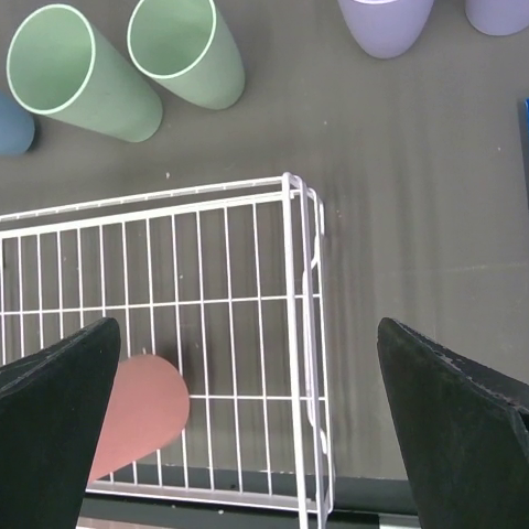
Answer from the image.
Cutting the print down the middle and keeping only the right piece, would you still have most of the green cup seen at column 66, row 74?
No.
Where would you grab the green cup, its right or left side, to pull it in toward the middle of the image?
Right.
